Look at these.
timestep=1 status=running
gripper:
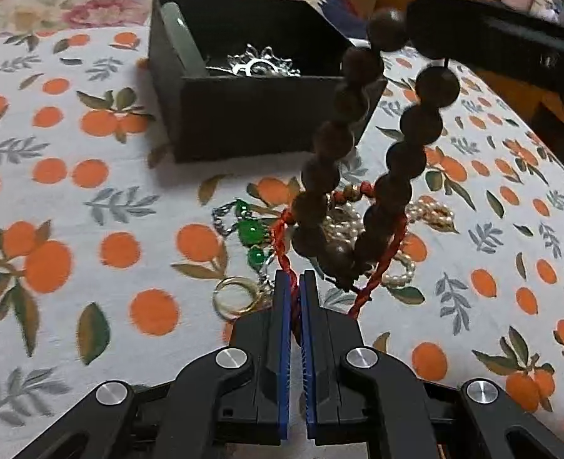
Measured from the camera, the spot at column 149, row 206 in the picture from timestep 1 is 0.188 m away.
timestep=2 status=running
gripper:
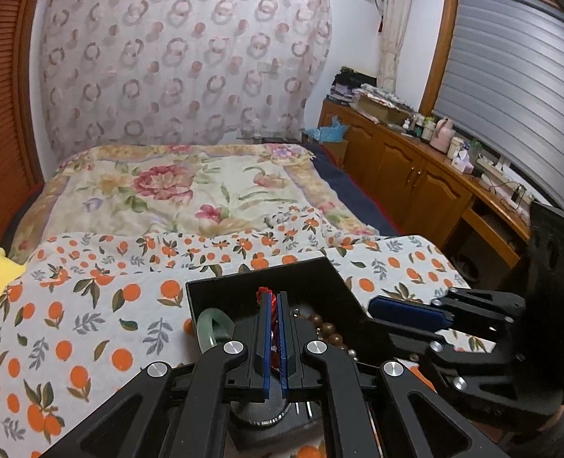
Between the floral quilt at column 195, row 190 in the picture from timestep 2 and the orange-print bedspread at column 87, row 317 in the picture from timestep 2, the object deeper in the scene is the floral quilt.
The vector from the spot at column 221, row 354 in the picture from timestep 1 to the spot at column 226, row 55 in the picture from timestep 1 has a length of 0.261 m.
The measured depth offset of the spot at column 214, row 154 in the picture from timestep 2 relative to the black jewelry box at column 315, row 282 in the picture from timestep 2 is 0.912 m.
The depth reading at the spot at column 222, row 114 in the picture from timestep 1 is 0.191 m.
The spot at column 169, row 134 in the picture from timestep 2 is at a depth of 1.682 m.
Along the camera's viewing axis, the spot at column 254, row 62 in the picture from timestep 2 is 1.564 m out.
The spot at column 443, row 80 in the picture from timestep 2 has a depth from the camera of 1.328 m.
